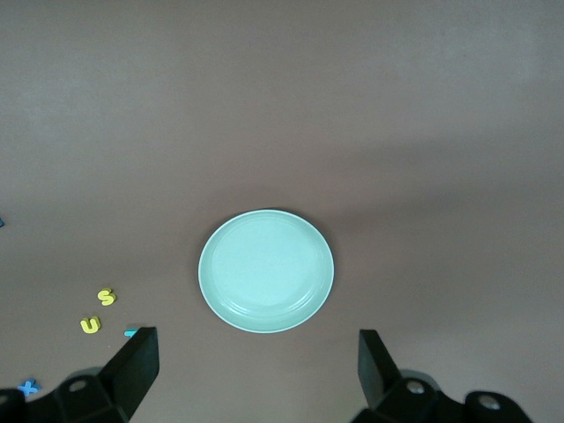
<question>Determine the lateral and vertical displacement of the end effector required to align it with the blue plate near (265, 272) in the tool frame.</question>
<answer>0.014 m left and 0.073 m down</answer>
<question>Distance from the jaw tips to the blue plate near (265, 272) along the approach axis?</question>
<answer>0.353 m</answer>
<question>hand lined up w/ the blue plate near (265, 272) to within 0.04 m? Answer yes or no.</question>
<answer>no</answer>
